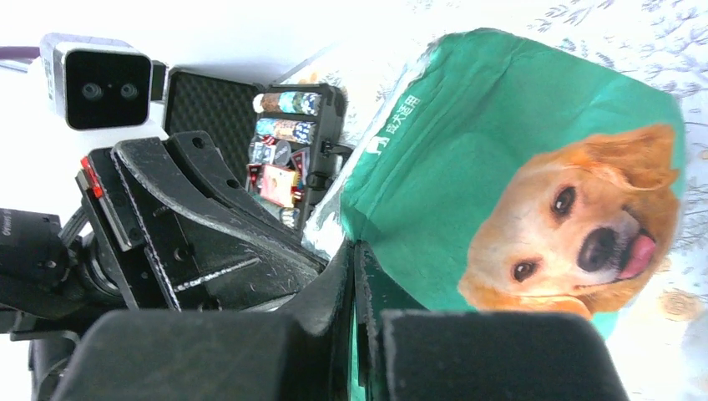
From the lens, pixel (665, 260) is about thirty-three centimetres away.
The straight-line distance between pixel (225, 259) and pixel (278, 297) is three centimetres.
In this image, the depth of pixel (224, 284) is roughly eighteen centimetres.
